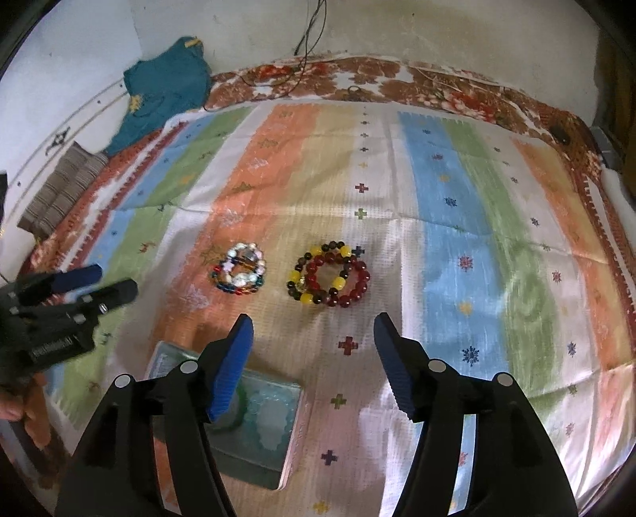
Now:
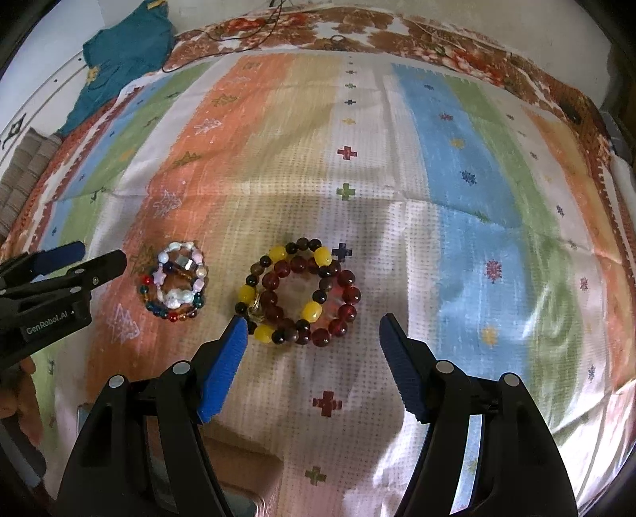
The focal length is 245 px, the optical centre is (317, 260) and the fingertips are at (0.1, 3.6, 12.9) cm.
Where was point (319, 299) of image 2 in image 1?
[343, 276]
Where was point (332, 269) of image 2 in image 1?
[351, 259]
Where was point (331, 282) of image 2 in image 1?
[351, 267]
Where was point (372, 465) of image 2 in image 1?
[380, 388]
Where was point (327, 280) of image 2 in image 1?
[349, 265]
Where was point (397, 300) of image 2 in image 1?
[395, 281]
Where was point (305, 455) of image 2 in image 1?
[331, 384]
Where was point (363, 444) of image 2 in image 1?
[373, 374]
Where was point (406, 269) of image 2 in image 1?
[400, 261]
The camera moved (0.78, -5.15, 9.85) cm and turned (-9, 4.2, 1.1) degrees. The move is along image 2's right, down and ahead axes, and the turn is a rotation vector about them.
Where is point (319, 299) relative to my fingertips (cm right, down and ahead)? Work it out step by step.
Match in image 1: (343, 276)
Lens distortion: small
With the camera's turn undone = (343, 276) rotated by (9, -4.2, -1.1) degrees = (325, 237)
Disparity in y = 237 - 299 = -62 px
Pixels from centre = 237 - 260 = -23 px
Depth = (focal length × move down - pixels from centre × move ahead) / disparity = (245 × (-5.15) - (-23) × 9.85) / (-62) = (-1261.75 - (-226.55)) / (-62) = -1035.2 / (-62) = 16.7 cm
Right of the camera = (x - centre x) × depth / focal length = (319 - 317) × 16.7 / 245 = 0.1 cm
Down from the camera = (y - centre y) × depth / focal length = (299 - 260) × 16.7 / 245 = 2.7 cm
From the fingertips = (right, down, depth) - fingertips = (0.1, 2.7, 16.7) - (0.1, 3.6, 12.9) = (0.0, -0.9, 3.8) cm
Would closing now pinch that exact spot? no
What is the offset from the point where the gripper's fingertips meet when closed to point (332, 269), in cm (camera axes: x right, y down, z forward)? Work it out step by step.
Match in image 1: (351, 259)
Lens distortion: small
With the camera's turn undone = (351, 259) rotated by (9, -4.2, -1.1) degrees = (333, 220)
Disparity in y = 220 - 269 = -49 px
Pixels from centre = 220 - 260 = -40 px
Depth = (focal length × move down - pixels from centre × move ahead) / disparity = (245 × (-5.15) - (-40) × 9.85) / (-49) = (-1261.75 - (-394)) / (-49) = -867.75 / (-49) = 17.7 cm
Right of the camera = (x - centre x) × depth / focal length = (332 - 317) × 17.7 / 245 = 1.1 cm
Down from the camera = (y - centre y) × depth / focal length = (269 - 260) × 17.7 / 245 = 0.7 cm
From the fingertips = (right, down, depth) - fingertips = (1.1, 0.7, 17.7) - (0.1, 3.6, 12.9) = (1.0, -2.9, 4.8) cm
Would closing now pinch that exact spot? no
